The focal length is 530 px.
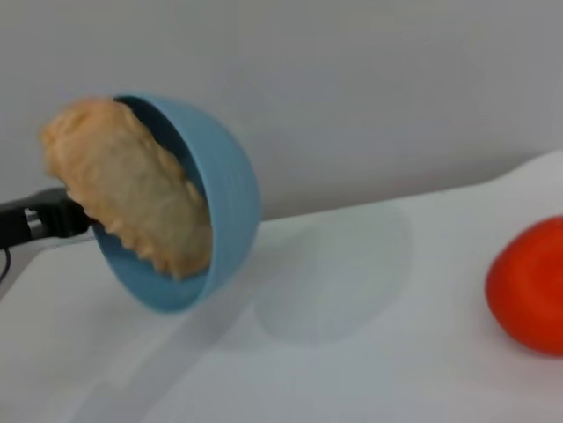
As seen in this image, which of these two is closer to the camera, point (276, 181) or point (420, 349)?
point (420, 349)

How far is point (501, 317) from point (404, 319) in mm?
83

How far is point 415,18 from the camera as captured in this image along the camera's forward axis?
0.375 metres

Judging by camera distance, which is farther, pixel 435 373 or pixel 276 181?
pixel 276 181

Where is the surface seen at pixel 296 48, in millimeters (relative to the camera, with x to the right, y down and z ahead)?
(7, -130, 425)

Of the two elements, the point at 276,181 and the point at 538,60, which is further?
the point at 276,181

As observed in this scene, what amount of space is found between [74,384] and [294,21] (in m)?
0.418

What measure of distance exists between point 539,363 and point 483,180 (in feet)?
0.614

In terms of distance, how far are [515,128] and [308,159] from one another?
7.20 inches

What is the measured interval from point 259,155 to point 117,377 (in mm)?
255

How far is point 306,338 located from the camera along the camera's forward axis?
41.7cm

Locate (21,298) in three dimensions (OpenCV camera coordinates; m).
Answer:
(-0.388, 0.125, 0.785)

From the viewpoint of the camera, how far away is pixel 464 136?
0.430 m

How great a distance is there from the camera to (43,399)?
565mm

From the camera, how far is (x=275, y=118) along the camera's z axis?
485 millimetres

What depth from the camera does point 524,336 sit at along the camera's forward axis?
11.68 inches

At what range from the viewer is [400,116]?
438 mm

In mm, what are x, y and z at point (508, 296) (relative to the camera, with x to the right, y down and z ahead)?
(123, 47, 299)

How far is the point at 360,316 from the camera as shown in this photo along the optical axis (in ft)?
1.318

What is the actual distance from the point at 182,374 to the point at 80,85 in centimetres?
31.2

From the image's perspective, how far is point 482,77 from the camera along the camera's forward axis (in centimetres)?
38.9
